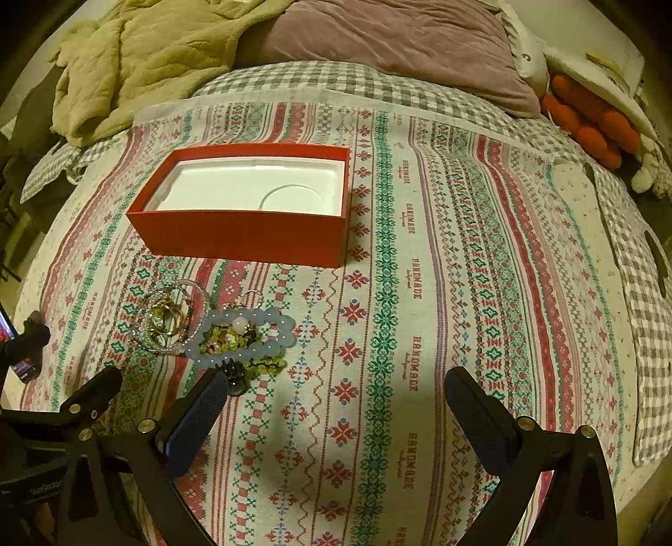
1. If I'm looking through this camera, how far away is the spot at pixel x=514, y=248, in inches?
9 in
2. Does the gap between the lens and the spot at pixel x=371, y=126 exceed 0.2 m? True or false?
true
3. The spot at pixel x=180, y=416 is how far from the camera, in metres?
0.07 m
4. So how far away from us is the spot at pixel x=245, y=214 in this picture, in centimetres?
16 cm
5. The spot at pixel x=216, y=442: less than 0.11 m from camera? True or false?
false
